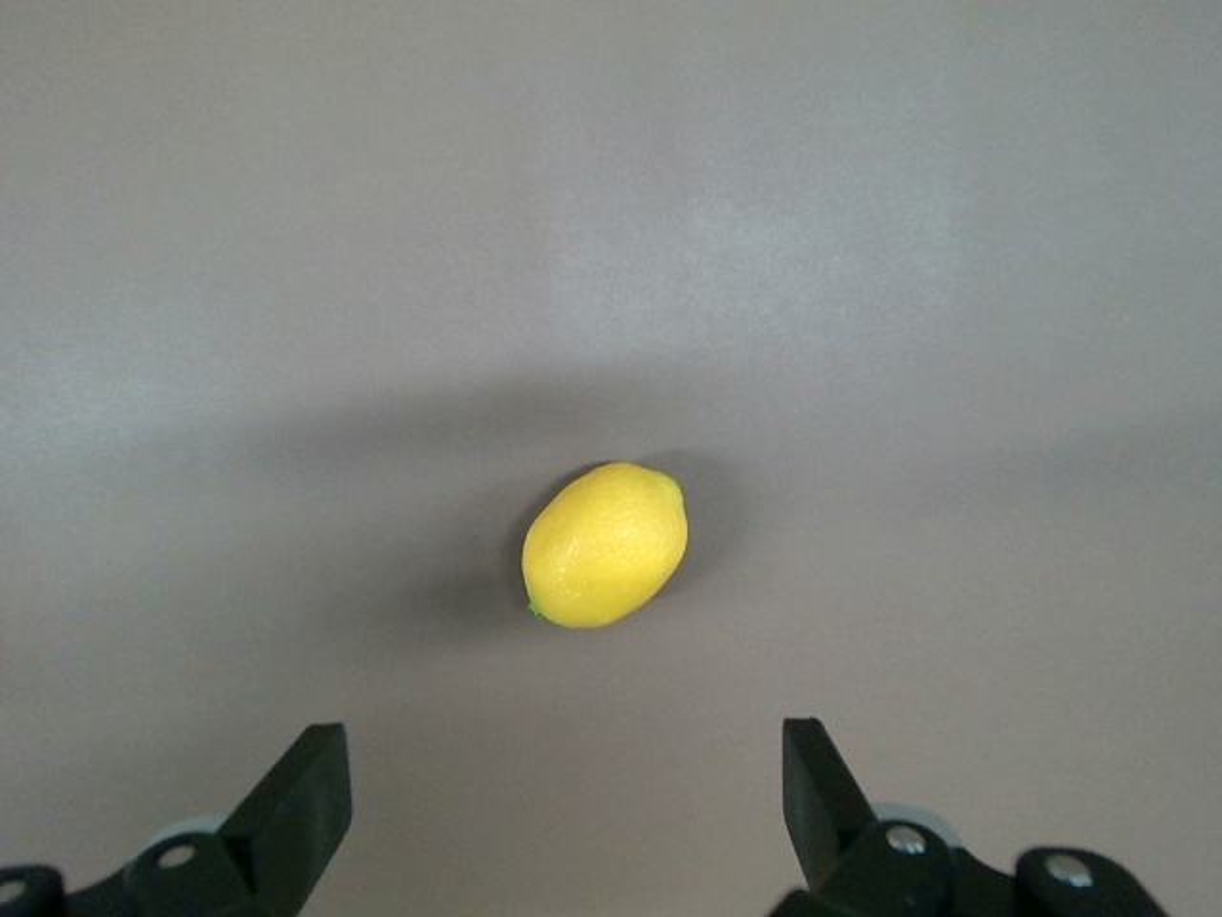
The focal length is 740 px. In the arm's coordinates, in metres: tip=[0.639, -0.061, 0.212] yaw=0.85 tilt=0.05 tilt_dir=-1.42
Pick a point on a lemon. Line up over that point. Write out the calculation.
Lemon: at (604, 545)
Spot straight below the gripper: (598, 540)
Offset right in the image ≈ 0.003 m
Offset up in the image ≈ -0.002 m
Image right, in the arm's axes = (cos(yaw), sin(yaw)) = (cos(0.85), sin(0.85)) = (0.660, 0.751)
Image up, in the arm's axes = (-sin(yaw), cos(yaw)) = (-0.751, 0.660)
Move = offset right * image right + offset up * image up = 0.003 * (0.660, 0.751) + (-0.002) * (-0.751, 0.660) = (0.003, 0.001) m
Target = tip + move = (0.639, -0.061) + (0.003, 0.001) = (0.642, -0.060) m
Length of the move = sqrt(0.003^2 + 0.001^2) = 0.003 m
Lined up already (within 0.02 m)? 0.003 < 0.02, so yes
